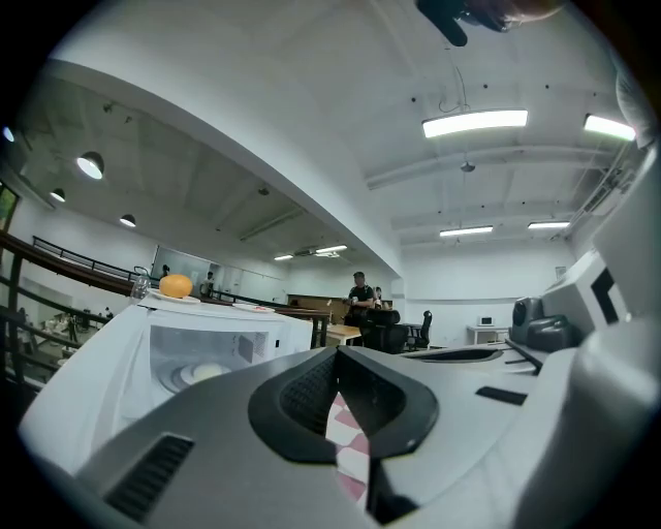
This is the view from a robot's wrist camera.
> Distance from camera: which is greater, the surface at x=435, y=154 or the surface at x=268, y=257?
The surface at x=268, y=257
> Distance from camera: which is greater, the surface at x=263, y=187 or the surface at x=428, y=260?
The surface at x=428, y=260
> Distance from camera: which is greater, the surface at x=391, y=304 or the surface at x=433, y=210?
The surface at x=391, y=304
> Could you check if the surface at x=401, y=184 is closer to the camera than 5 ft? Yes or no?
No
